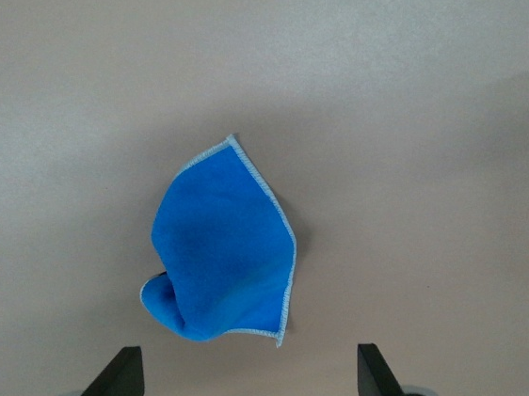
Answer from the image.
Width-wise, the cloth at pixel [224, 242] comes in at 13.1 centimetres.
